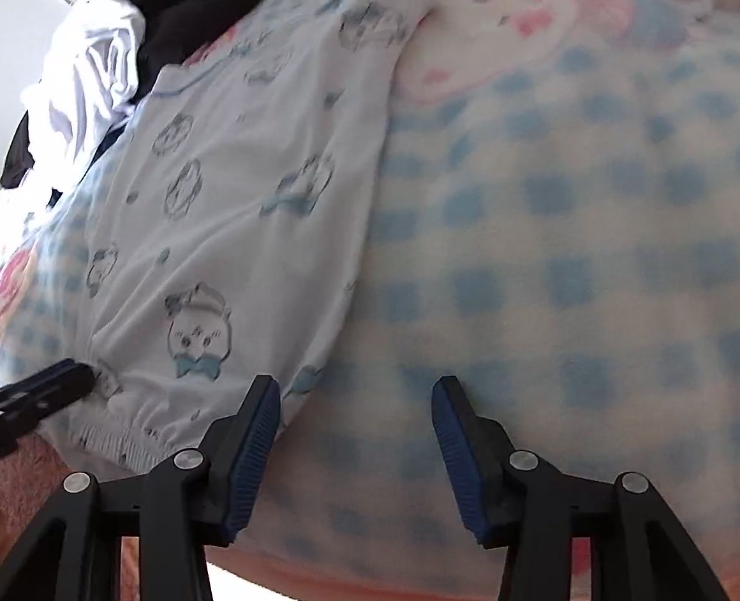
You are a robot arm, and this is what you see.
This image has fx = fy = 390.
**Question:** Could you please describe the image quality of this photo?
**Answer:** Soft and slightly blurry.

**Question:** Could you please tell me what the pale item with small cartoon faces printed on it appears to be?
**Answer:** It appears to be a light-coloured garment with a gathered edge.

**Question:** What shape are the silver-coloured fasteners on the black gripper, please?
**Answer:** They are round.

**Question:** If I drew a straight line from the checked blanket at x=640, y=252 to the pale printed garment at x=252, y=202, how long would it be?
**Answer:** Around 0.145 metres

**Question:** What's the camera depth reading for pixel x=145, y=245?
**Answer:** Around 0.186 metres

